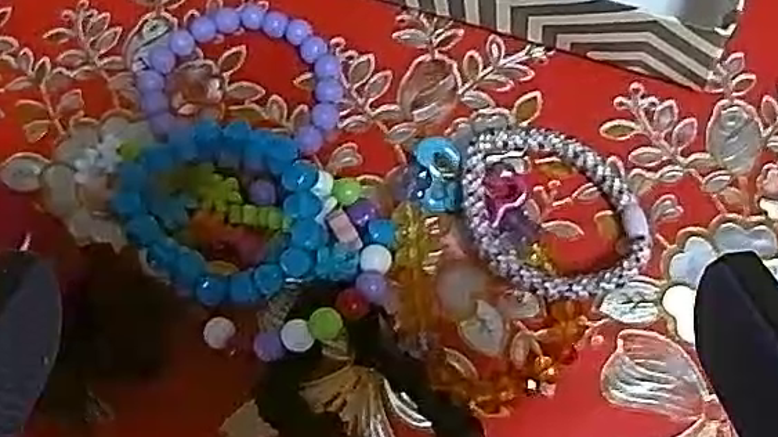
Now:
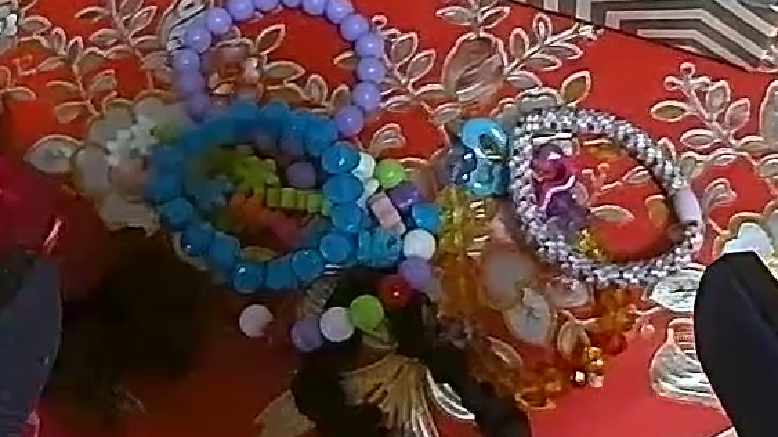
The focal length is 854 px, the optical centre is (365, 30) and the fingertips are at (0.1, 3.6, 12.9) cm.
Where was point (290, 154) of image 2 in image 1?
[252, 172]
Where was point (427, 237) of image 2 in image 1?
[383, 251]
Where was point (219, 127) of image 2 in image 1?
[182, 146]
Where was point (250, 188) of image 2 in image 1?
[213, 205]
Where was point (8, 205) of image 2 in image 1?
out of view
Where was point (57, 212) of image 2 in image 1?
[27, 228]
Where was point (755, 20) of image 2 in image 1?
[700, 42]
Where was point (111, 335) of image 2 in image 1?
[85, 346]
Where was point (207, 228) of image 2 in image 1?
[172, 244]
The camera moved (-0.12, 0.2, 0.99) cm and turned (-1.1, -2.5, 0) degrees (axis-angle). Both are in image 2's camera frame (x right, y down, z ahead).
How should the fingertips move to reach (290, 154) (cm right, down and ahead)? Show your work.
Match in image 1: (252, 172)
Lens distortion: small
Without the rotation = (252, 172) rotated by (1.1, 2.5, 0) degrees = (290, 155)
Parallax in y = 155 - 154 = 1 px, too small to triangulate
Estimated depth: about 25.7 cm
Right of the camera = (x - centre x) * depth / focal length = (290 - 365) * 25.7 / 854 = -2.3 cm
Down from the camera = (y - centre y) * depth / focal length = (154 - 30) * 25.7 / 854 = 3.7 cm
From the fingertips = (right, down, depth) - fingertips = (-2.3, 3.7, 25.7) - (0.1, 3.6, 12.9) = (-2.4, 0.1, 12.8) cm
Would closing now pinch that exact spot? no
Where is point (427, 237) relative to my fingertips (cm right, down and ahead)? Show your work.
Match in image 1: (383, 251)
Lens distortion: small
Without the rotation = (383, 251) rotated by (1.1, 2.5, 0) degrees = (420, 234)
Parallax in x = 420 - 427 = -7 px, too small to triangulate
Estimated depth: about 23.4 cm
Right of the camera = (x - centre x) * depth / focal length = (427 - 365) * 23.4 / 854 = 1.7 cm
Down from the camera = (y - centre y) * depth / focal length = (237 - 30) * 23.4 / 854 = 5.7 cm
From the fingertips = (right, down, depth) - fingertips = (1.7, 5.7, 23.4) - (0.1, 3.6, 12.9) = (1.6, 2.1, 10.5) cm
Would closing now pinch that exact spot? no
